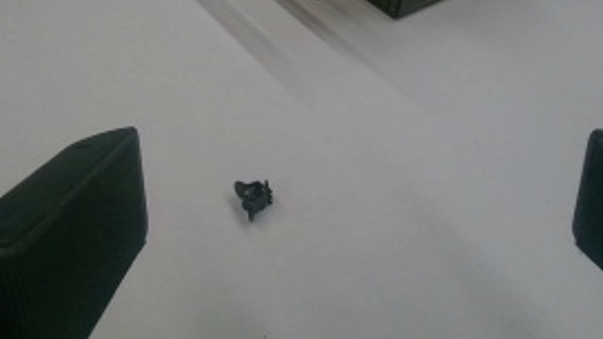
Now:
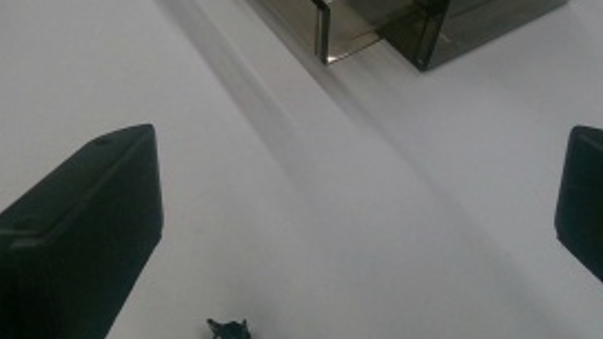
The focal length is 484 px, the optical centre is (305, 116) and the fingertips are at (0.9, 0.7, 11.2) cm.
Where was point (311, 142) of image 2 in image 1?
[306, 68]
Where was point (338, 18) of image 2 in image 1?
out of view
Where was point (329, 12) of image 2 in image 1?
out of view
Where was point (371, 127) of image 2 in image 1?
[356, 58]
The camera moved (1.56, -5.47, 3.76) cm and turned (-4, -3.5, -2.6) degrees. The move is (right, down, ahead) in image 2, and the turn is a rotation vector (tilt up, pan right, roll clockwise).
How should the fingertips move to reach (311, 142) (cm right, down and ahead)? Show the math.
Same point in image 1: (306, 68)
Lens distortion: small
Without the rotation = (306, 68) rotated by (4, 3.5, 2.6) degrees = (339, 34)
Parallax in y = 34 - 142 = -108 px
Pixels from centre = 34 - 116 = -82 px
Depth = (focal length × move down - pixels from centre × move ahead) / parallax = (484 × (-5.47) - (-82) × 3.76) / (-108) = (-2647.48 - (-308.32)) / (-108) = -2339.16 / (-108) = 21.7 cm
Right of the camera = (x - centre x) × depth / focal length = (311 - 305) × 21.7 / 484 = 0.3 cm
Down from the camera = (y - centre y) × depth / focal length = (142 - 116) × 21.7 / 484 = 1.2 cm
Offset = (right, down, depth) - fingertips = (0.3, 1.2, 21.7) - (0.9, 0.7, 11.2) = (-0.6, 0.5, 10.5) cm
Between the fingers? no
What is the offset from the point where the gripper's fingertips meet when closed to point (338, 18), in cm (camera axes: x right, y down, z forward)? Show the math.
Same point in image 1: out of view, so can't triangulate
Depth by eye ≈ 19.1 cm
Right of the camera = (x - centre x) × depth / focal length = (338 - 305) × 19.1 / 484 = 1.3 cm
Down from the camera = (y - centre y) × depth / focal length = (18 - 116) × 19.1 / 484 = -3.9 cm
Offset = (right, down, depth) - fingertips = (1.3, -3.9, 19.1) - (0.9, 0.7, 11.2) = (0.4, -4.6, 7.9) cm
Between the fingers? no
